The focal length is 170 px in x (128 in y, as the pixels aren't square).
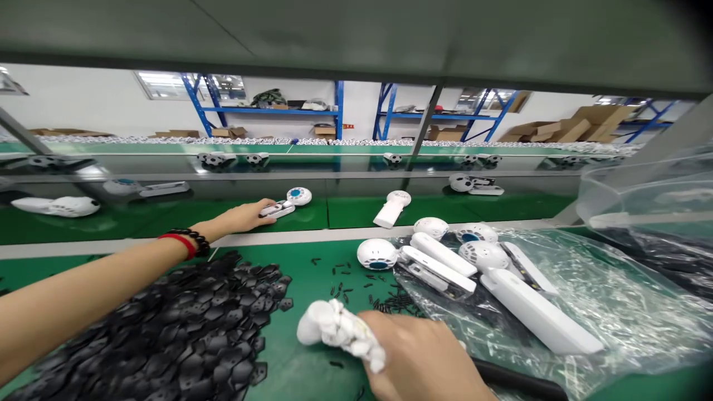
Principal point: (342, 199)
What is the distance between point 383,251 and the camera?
0.27 meters

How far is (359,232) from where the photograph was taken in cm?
38.9

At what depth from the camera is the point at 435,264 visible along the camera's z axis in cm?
25.6

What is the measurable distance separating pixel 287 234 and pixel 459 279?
1.060ft

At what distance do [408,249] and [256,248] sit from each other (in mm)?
286

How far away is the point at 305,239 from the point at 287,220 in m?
0.12

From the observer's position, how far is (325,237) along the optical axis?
374 millimetres

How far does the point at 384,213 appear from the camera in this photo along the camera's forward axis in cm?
41.1

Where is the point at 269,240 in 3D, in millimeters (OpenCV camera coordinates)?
(-155, 115, 366)

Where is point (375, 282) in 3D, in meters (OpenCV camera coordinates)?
(0.053, 0.176, 0.275)

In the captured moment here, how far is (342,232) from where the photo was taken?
389mm

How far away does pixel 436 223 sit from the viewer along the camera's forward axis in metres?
0.34

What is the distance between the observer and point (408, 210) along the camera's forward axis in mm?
522

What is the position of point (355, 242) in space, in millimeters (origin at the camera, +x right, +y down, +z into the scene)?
(27, 120, 363)

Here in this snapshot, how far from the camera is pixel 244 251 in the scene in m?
0.33
